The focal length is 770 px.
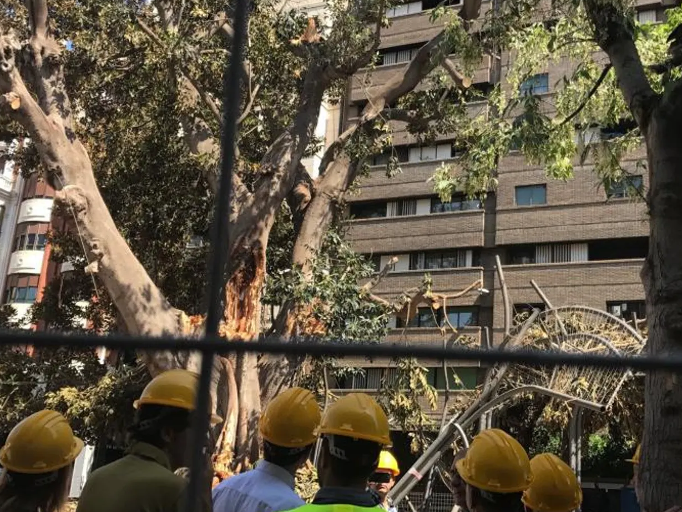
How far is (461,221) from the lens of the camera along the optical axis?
23.7 meters

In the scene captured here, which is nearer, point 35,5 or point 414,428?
point 35,5

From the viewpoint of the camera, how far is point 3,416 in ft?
36.4

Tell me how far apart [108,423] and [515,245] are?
15.0 meters

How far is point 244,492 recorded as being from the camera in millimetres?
2333

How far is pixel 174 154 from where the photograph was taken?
10721mm

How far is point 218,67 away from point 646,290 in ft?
21.6

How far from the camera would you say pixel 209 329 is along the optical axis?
0.94m

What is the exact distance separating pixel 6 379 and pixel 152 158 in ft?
12.3

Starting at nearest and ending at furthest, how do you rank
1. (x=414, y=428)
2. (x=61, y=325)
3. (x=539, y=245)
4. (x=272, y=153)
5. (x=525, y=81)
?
(x=525, y=81), (x=272, y=153), (x=414, y=428), (x=61, y=325), (x=539, y=245)

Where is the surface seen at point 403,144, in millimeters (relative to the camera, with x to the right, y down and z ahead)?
(2058, -3668, 25226)

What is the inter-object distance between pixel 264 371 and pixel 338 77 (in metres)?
3.55

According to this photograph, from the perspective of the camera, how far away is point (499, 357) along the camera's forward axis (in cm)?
85

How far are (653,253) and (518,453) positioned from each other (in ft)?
4.79

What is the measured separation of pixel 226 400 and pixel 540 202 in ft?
54.0

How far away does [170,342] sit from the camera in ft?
2.88

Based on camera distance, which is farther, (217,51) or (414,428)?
(414,428)

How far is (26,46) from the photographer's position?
803cm

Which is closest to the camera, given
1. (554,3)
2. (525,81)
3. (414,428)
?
(554,3)

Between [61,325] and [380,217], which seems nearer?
[61,325]

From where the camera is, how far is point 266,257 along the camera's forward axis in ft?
31.6

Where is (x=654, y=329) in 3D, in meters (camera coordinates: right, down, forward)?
(1.32, 0.31, 3.14)

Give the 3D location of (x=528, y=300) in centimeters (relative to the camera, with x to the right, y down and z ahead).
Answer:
(540, 127, 2179)
